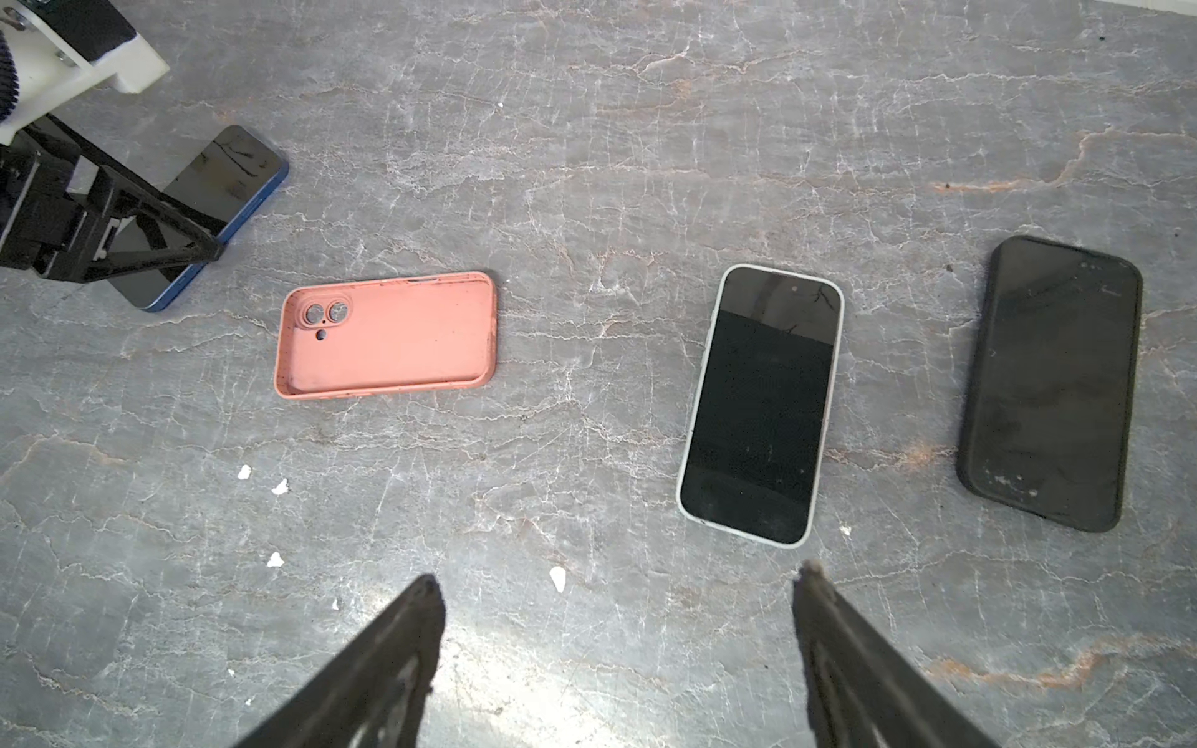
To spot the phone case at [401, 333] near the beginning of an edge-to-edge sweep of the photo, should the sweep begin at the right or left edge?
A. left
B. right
A
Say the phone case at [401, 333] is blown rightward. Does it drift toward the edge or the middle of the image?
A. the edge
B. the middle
B
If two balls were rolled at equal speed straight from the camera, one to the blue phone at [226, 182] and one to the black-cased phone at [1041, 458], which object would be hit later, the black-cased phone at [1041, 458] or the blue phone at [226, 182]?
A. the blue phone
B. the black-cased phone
A
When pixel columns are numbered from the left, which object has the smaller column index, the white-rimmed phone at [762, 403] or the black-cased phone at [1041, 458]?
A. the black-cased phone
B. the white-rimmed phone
B
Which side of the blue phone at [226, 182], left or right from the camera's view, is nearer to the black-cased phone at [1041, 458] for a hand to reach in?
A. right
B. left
A
